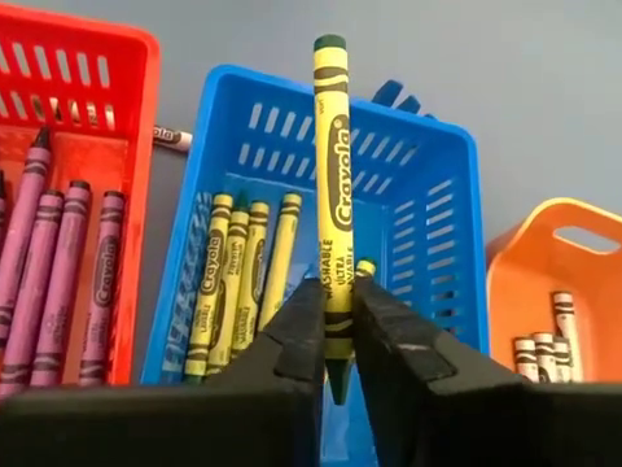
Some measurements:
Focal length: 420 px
more distant: the orange tray at <618, 311> or the yellow-green crayon at <332, 182>:
The orange tray
range to the red tray at <134, 78>:
16 cm
the blue tray at <447, 223> distance to camera:
18 cm
pixel <170, 112> camera distance:
20 cm
sensor-to-pixel <583, 282> distance:
23 cm
pixel <55, 222> range from camera:
16 cm
closer: pixel <551, 144> or pixel <211, 127>:
Pixel <211, 127>
pixel <445, 286> distance from viewpoint:
17 cm
